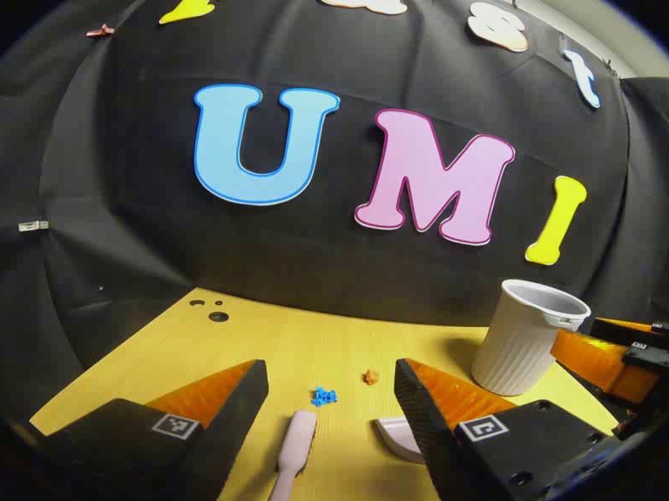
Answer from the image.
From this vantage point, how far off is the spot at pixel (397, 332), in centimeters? around 67.7 cm
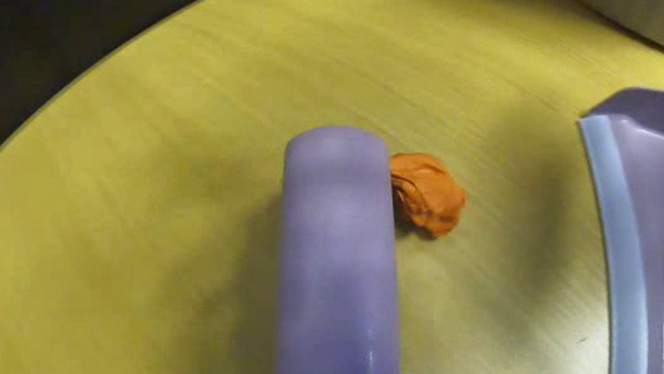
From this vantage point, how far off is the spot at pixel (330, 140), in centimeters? around 14.1 cm
